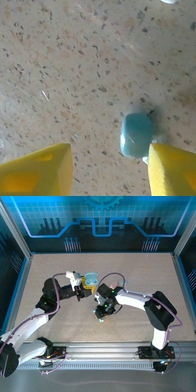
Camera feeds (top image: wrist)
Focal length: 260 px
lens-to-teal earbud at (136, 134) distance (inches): 4.3
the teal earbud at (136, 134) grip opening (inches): 0.6
